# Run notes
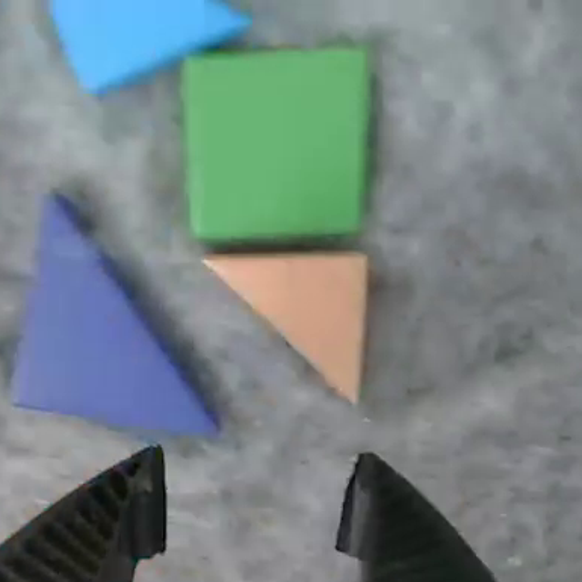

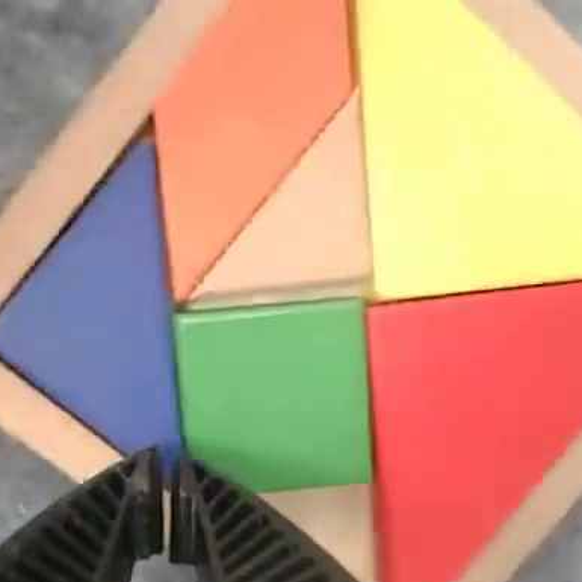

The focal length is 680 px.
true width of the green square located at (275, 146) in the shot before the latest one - 0.035 meters
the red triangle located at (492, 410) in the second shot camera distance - 0.129 meters
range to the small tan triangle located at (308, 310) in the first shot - 0.145 meters
